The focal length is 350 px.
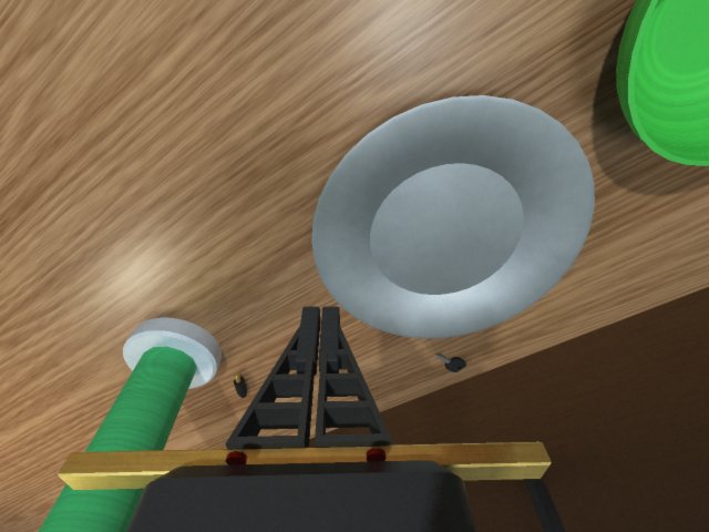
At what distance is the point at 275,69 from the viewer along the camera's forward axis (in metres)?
0.215

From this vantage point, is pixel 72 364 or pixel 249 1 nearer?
pixel 249 1

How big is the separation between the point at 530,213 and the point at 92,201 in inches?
13.23

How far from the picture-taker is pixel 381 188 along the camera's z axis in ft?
0.837

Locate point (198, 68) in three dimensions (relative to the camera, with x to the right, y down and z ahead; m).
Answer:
(-0.096, -0.122, 0.214)

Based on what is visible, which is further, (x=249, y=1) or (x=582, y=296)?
(x=582, y=296)

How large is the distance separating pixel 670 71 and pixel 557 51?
0.073 m

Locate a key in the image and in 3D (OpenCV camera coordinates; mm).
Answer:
[452, 362], at (107, 106, 379)

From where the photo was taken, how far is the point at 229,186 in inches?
10.23

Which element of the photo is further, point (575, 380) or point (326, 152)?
point (575, 380)

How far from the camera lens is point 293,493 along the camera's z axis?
76mm

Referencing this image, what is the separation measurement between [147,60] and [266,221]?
0.406 ft

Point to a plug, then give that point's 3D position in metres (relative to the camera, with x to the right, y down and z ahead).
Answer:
[240, 386], at (-0.126, 0.133, 0.386)

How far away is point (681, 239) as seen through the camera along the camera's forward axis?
0.963 feet

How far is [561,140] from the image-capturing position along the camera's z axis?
0.228m

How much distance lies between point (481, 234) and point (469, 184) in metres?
0.047

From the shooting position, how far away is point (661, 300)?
0.334 m

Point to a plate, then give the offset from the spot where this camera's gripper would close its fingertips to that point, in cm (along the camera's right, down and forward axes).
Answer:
[453,216], offset (9.1, -5.8, 13.3)

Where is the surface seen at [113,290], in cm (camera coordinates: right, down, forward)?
(-22.0, 2.3, 31.7)

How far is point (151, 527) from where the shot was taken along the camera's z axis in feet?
0.233
